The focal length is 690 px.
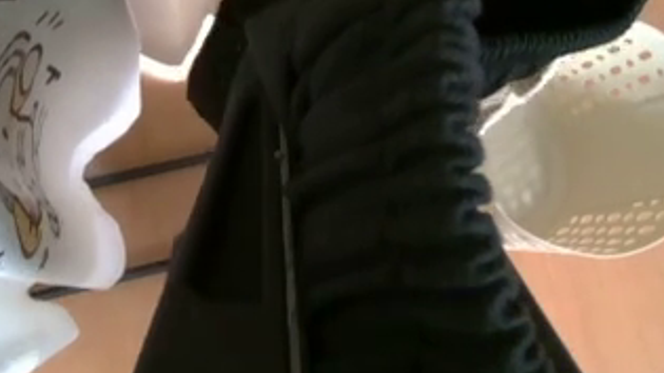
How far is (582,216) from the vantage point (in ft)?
3.758

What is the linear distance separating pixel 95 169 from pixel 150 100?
0.159 meters

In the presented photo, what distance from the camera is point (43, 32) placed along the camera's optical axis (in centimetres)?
44.6

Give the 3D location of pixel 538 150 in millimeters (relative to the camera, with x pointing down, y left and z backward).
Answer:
(-65, -351, -1198)

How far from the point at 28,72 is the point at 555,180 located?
3.073 ft

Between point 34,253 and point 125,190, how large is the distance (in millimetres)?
738

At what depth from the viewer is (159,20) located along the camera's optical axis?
0.931 m

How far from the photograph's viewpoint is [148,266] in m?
1.144

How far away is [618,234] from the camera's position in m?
1.077

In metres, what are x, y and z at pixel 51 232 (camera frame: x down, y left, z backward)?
(0.033, 0.203, -0.480)

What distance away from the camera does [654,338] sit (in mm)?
1319

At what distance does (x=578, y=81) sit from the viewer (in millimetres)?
1170

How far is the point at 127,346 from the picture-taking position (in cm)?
111.6

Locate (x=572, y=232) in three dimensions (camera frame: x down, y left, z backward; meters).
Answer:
(0.071, -0.383, -1.140)

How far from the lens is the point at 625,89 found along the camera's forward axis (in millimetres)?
1130
